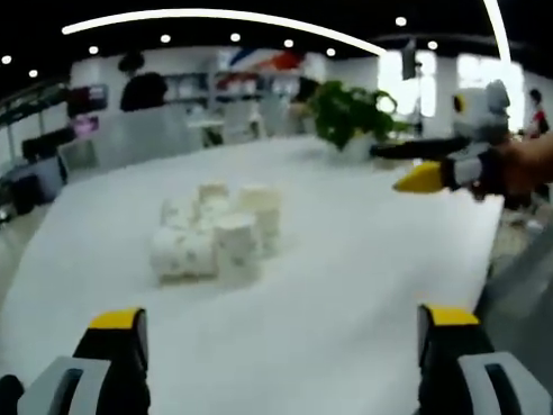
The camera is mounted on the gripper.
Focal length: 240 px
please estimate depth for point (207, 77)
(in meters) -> 4.46
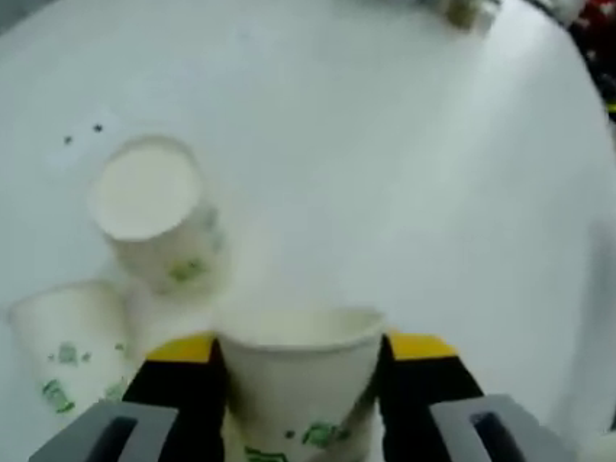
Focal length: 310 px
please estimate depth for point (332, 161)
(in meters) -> 0.24
